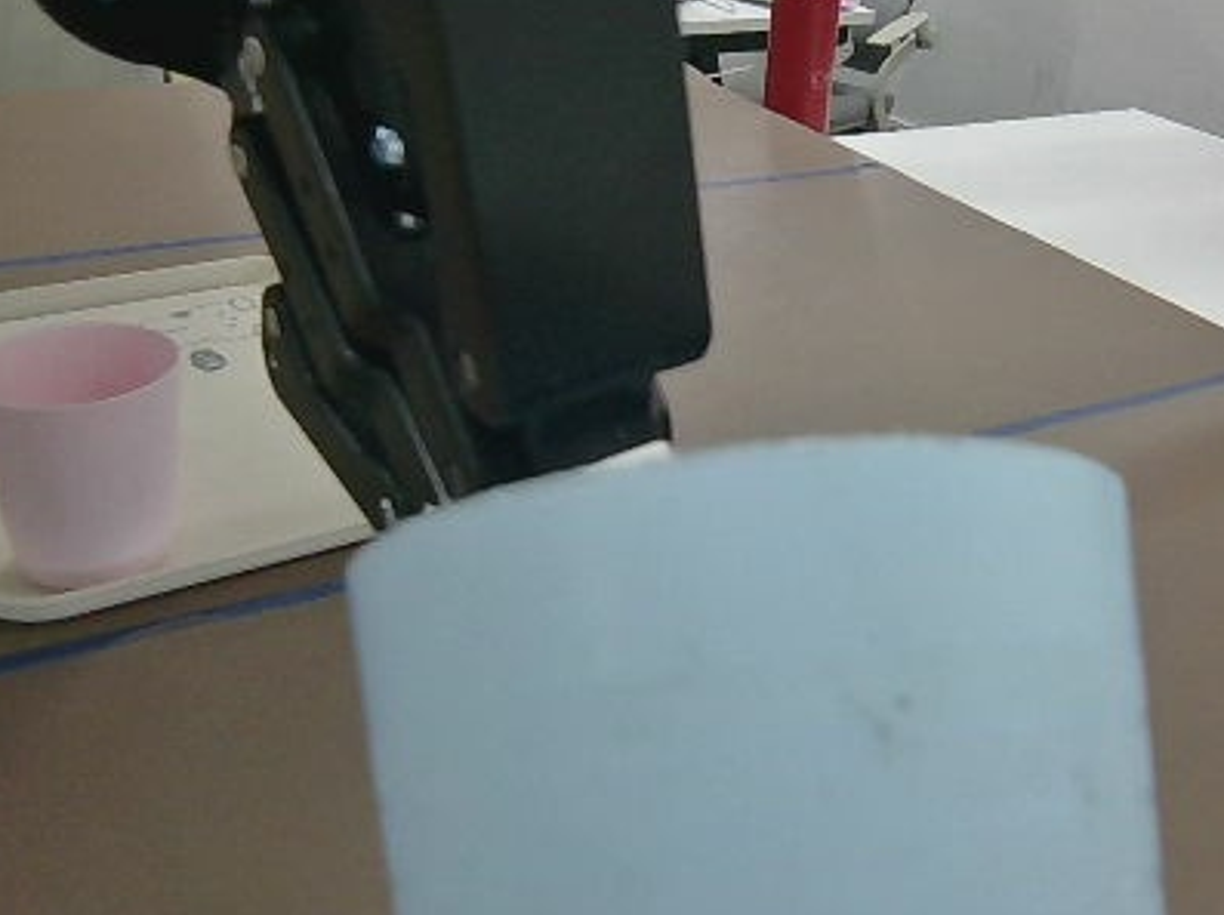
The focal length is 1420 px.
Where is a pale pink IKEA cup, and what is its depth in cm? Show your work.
Pixel: (94, 448)
Edge pixels: (69, 325), (69, 586)
Span in pixels = 586 - 325 = 261 px
True span ≈ 10.3 cm
Distance = focal length * true span / span in pixels = 1420 * 10.3 / 261 = 56.0 cm
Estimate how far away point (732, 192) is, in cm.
105.3
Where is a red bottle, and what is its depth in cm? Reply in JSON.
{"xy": [806, 16], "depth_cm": 131.8}
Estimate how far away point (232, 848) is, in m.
0.429
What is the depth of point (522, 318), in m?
0.146
